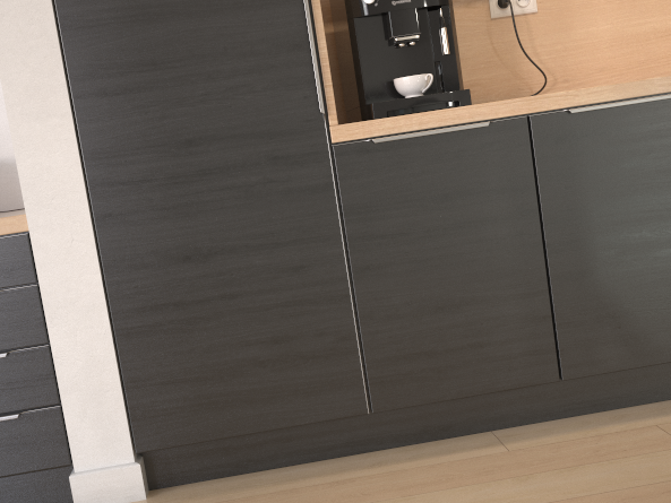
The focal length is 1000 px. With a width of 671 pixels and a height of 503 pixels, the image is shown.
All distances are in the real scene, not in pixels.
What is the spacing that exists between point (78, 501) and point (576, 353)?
131 cm

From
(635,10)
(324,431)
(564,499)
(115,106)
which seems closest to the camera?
(564,499)

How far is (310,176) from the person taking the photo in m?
2.48

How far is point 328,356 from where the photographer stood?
8.29 ft

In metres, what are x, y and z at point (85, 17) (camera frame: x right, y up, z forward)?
(-0.59, 0.56, 2.39)

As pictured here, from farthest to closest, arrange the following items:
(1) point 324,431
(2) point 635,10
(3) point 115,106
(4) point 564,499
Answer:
(2) point 635,10
(1) point 324,431
(3) point 115,106
(4) point 564,499

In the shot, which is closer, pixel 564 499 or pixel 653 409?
pixel 564 499

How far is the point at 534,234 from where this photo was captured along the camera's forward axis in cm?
254

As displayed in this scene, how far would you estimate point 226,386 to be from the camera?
2.51 meters

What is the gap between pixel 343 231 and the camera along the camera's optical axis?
8.28 ft

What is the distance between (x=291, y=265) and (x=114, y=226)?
17.4 inches

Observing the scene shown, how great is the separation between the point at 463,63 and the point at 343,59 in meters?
0.45

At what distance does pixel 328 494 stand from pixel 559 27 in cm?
163

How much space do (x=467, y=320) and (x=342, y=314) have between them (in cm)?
32

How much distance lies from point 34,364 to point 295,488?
71 cm

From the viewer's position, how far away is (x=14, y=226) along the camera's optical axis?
2.42 metres

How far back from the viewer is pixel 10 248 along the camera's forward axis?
7.97 feet

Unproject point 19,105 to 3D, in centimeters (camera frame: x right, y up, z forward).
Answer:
(-75, 35, 239)

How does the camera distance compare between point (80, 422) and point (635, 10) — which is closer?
point (80, 422)

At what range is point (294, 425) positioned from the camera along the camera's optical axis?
254 cm

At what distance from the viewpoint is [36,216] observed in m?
2.42

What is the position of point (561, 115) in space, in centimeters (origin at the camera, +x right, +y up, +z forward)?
(57, 34, 252)
